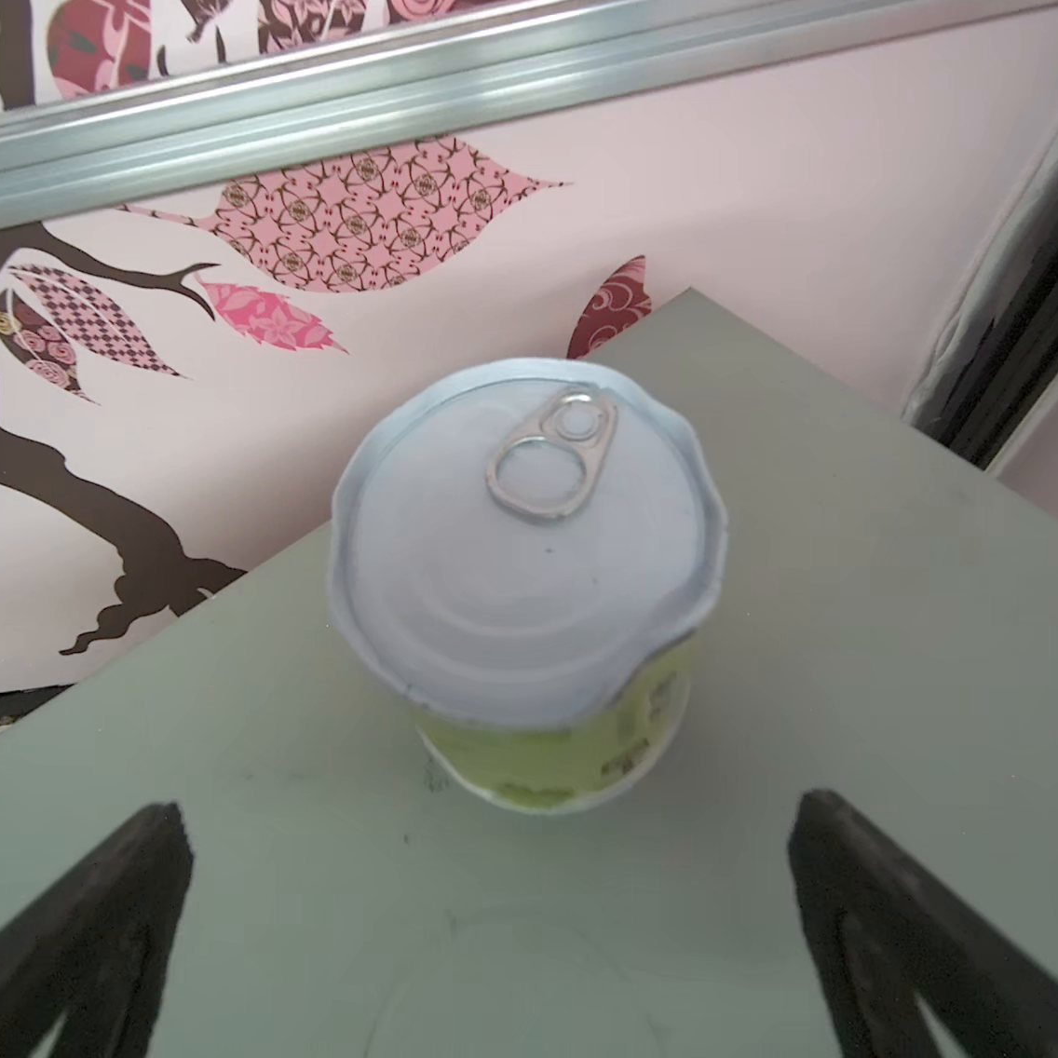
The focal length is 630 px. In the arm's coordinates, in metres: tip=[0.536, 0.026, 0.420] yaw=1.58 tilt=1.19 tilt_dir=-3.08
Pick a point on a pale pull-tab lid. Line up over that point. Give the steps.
Pale pull-tab lid: at (577, 419)
Going straight down, the gripper lands at: (515, 894)
Error right in the image ≈ 0.023 m
Error up in the image ≈ 0.068 m
Image right, in the arm's axes = (cos(yaw), sin(yaw)) = (cos(1.58), sin(1.58)) = (-0.009, 1.000)
Image up, in the arm's axes = (-sin(yaw), cos(yaw)) = (-1.000, -0.009)
Move = error right · image right + error up · image up = 0.023 · (-0.009, 1.000) + 0.068 · (-1.000, -0.009) = (-0.068, 0.022) m
Goal = tip + move = (0.536, 0.026) + (-0.068, 0.022) = (0.468, 0.048) m
Length of the move = √((-0.068)² + 0.022²) = 0.071 m
Lined up before moving (within 0.02 m)? 0.071 ≥ 0.02, so no
